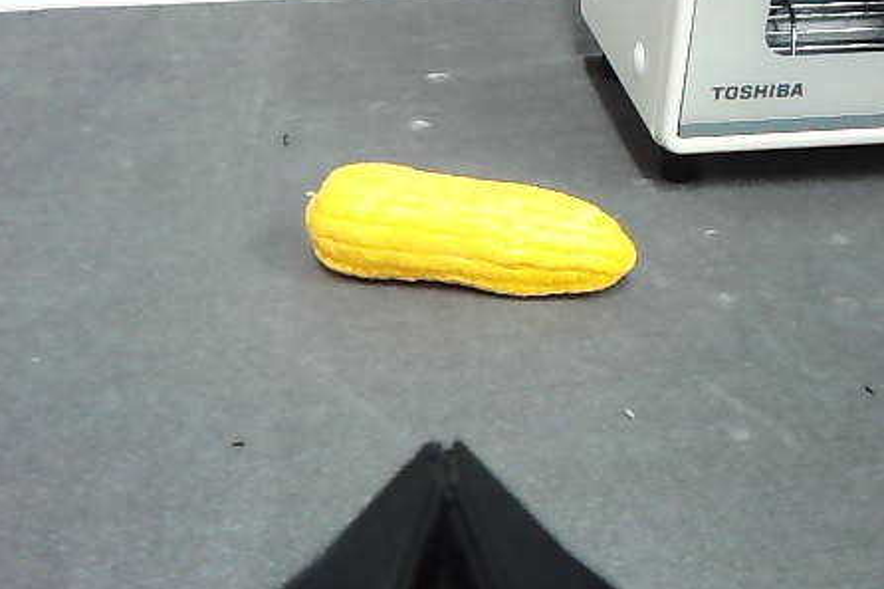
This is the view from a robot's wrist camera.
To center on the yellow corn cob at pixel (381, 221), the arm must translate left.
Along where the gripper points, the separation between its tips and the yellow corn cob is 23.7 cm.
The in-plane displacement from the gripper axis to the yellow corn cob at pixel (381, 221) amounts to 2.5 cm to the left and 2.7 cm down.
